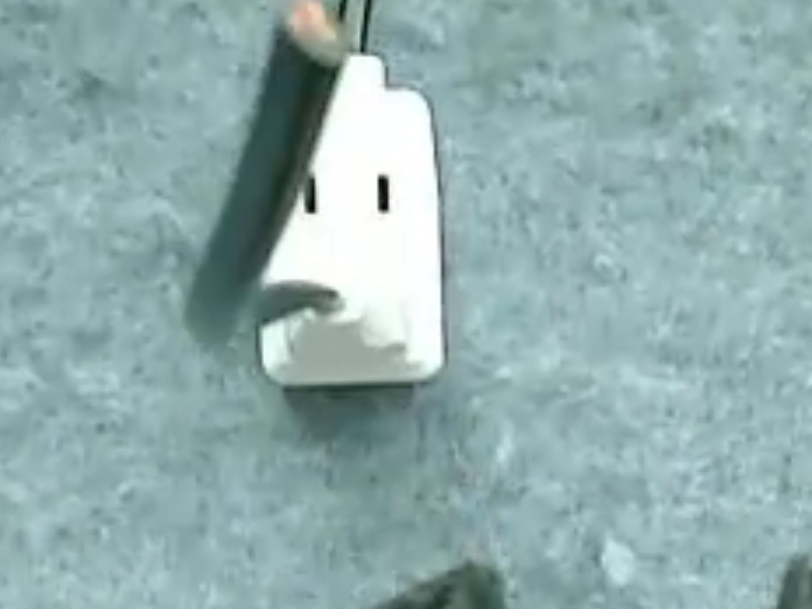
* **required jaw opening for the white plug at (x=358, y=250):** 0.9 inches
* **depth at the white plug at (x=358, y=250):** 10.1 inches
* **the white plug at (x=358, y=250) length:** 2.2 inches
